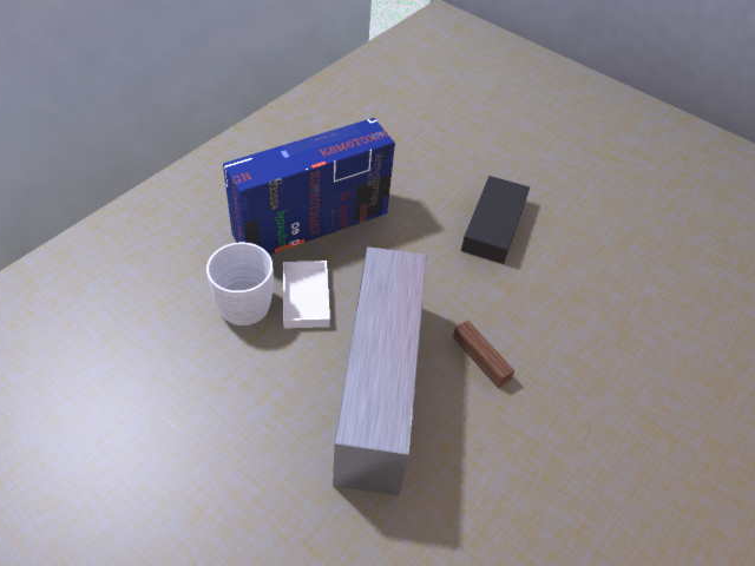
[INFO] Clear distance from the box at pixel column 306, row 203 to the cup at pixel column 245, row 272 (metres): 0.025
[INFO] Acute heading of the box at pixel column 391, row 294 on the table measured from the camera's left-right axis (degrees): 84
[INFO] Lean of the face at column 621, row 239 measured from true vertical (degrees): 90
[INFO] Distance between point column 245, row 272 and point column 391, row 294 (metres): 0.163
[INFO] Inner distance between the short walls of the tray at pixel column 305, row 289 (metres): 0.070
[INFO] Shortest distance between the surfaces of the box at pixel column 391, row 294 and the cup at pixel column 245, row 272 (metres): 0.083
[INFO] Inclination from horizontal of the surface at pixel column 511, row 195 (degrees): 0
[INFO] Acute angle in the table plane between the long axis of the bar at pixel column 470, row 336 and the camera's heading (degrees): 39
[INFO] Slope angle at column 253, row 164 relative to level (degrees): 0
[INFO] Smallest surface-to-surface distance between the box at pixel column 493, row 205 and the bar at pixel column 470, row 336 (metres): 0.096
